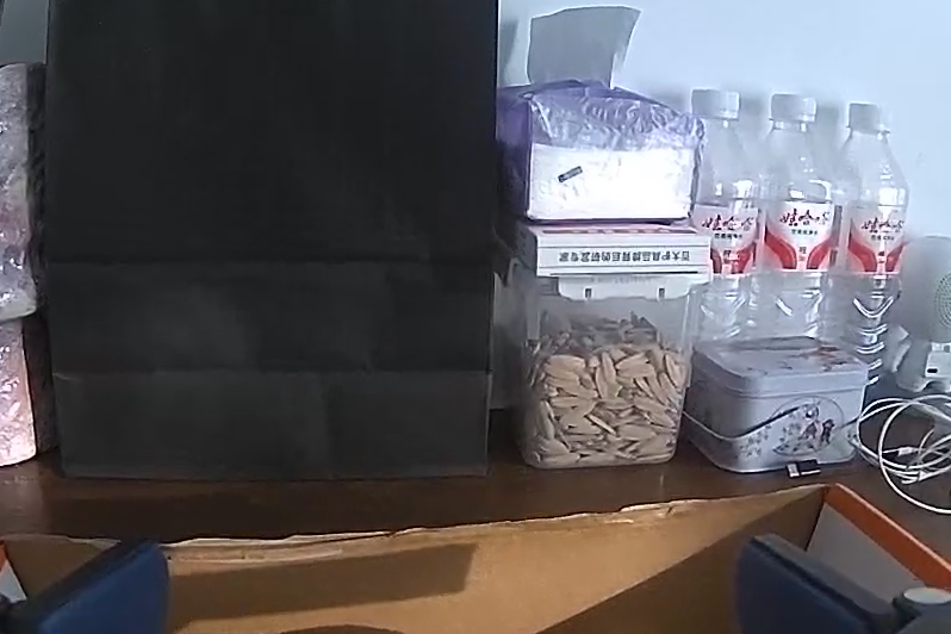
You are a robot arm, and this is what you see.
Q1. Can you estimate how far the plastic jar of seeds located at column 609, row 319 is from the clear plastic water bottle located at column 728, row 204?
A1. 0.146m

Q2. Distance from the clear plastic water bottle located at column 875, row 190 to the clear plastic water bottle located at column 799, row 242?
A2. 0.075m

